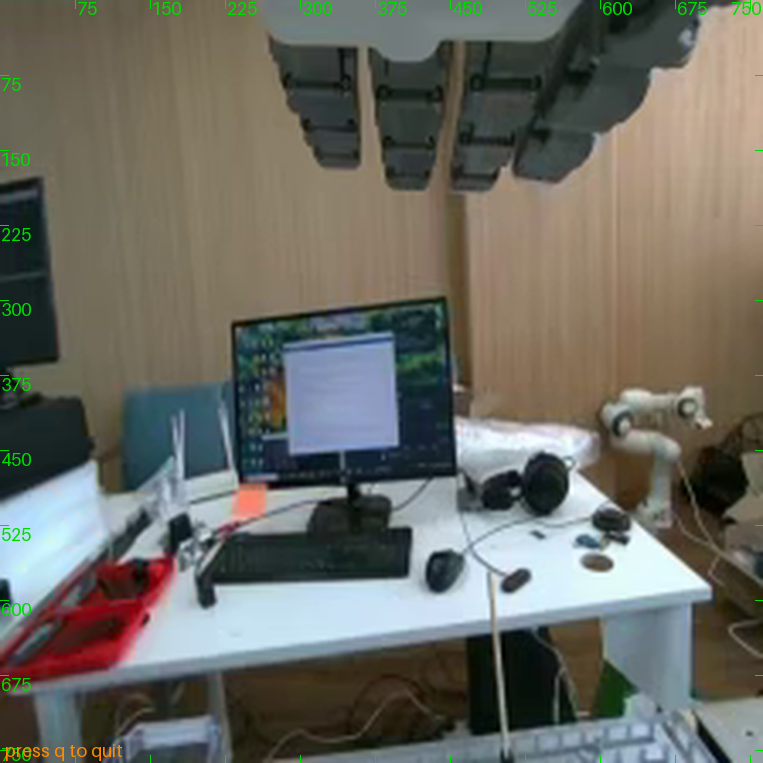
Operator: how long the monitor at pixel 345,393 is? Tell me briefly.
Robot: Roughly 553 millimeters.
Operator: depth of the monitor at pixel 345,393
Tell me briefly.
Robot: Somewhere near 1157 millimeters.
